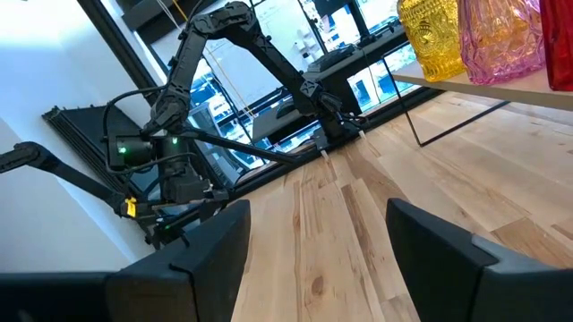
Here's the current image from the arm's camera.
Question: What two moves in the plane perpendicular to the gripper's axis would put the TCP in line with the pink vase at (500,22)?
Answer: right by 0.150 metres, up by 0.078 metres

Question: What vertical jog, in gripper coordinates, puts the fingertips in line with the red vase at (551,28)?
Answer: up by 0.070 metres

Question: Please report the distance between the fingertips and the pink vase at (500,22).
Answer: approximately 0.228 metres

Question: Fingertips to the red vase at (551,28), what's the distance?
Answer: approximately 0.182 metres

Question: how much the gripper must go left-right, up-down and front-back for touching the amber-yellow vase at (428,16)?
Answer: right by 0.136 metres, up by 0.093 metres, forward by 0.252 metres

